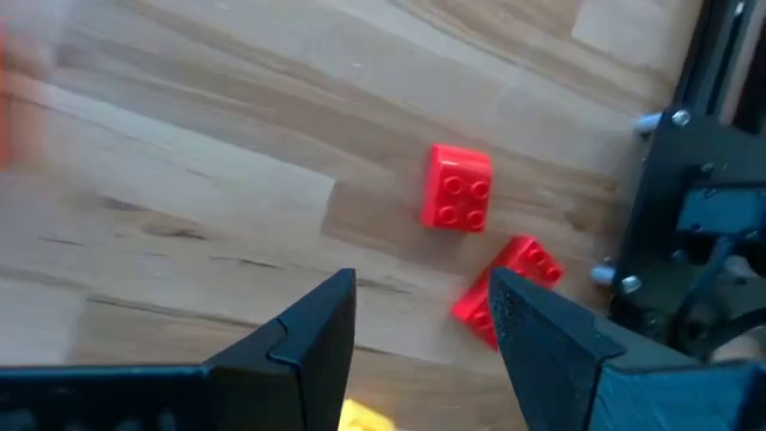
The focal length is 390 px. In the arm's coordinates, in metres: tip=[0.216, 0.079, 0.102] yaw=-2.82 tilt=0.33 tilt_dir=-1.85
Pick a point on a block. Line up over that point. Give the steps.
Block: pixel (459, 180)
Spot straight below the gripper: (370, 230)
Gap right in the picture ≈ 0.046 m
Gap up in the picture ≈ 0.029 m
Picture right, in the arm's axes = (cos(yaw), sin(yaw)) = (cos(-2.82), sin(-2.82)) = (-0.949, -0.316)
Picture up, in the arm's axes = (-sin(yaw), cos(yaw)) = (0.316, -0.949)
Move = gap right · picture right + gap up · picture up = 0.046 · (-0.949, -0.316) + 0.029 · (0.316, -0.949) = (-0.034, -0.042) m
New position = tip + move = (0.216, 0.079) + (-0.034, -0.042) = (0.182, 0.037) m
Distance to move = √((-0.034)² + (-0.042)²) = 0.054 m
Lined up to begin with (within 0.02 m)? 0.054 ≥ 0.02, so no
